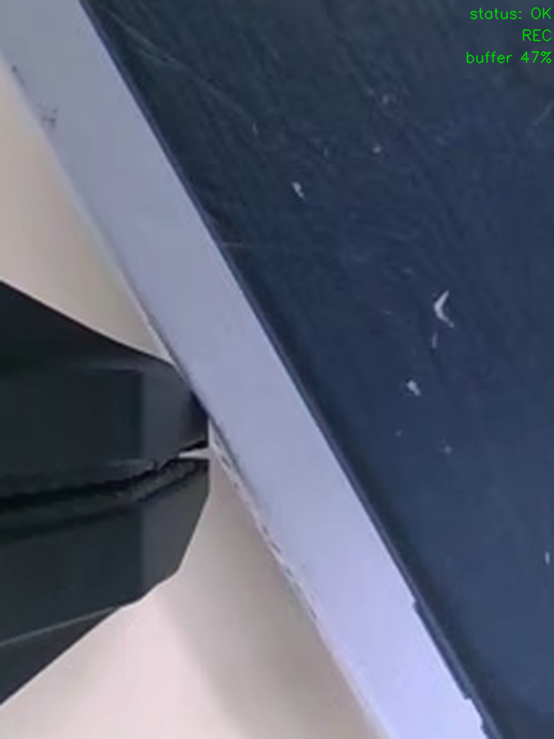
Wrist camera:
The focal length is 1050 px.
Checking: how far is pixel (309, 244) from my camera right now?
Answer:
The camera is 9.4 cm from pixel (309, 244).
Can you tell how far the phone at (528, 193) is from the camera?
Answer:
Somewhere near 9.6 cm.
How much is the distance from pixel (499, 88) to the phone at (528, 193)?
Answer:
Roughly 1.0 cm in a straight line.
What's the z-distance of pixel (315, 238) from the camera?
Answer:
About 9.4 cm from the camera.
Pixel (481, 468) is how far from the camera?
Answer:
It's roughly 9.7 cm from the lens.
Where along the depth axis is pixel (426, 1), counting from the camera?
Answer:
Somewhere near 9.4 cm.
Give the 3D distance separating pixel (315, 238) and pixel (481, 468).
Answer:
Somewhere around 2.6 cm.
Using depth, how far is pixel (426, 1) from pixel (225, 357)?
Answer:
Just about 3.7 cm.
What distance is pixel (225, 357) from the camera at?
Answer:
9.5 cm, roughly.
